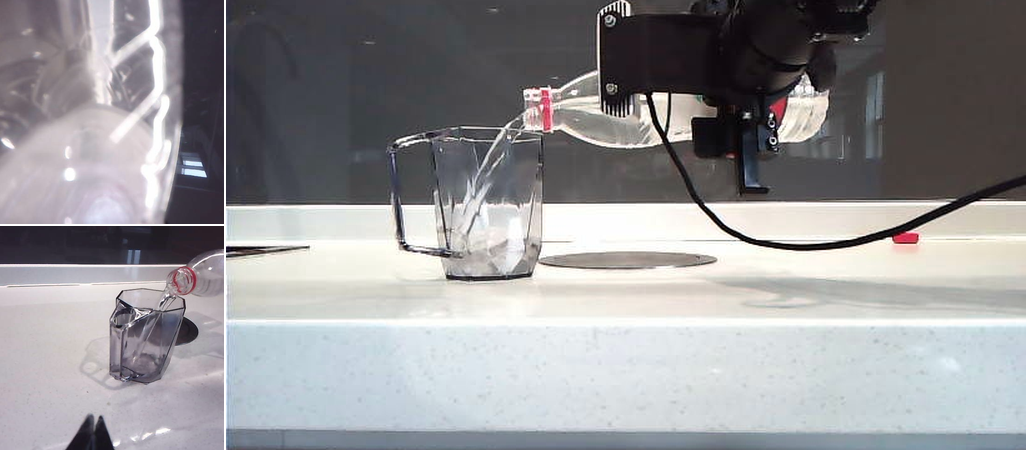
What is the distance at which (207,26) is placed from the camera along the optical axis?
0.418 m

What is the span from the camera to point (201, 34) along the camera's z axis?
1.390 ft

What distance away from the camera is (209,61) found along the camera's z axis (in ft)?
1.421

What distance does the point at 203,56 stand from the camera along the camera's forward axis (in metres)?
0.433

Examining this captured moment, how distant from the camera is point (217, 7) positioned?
405 millimetres

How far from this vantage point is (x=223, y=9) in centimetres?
40.4

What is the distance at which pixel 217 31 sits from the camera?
416 millimetres

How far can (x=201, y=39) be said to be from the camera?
1.396 feet

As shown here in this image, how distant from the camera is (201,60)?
0.437m
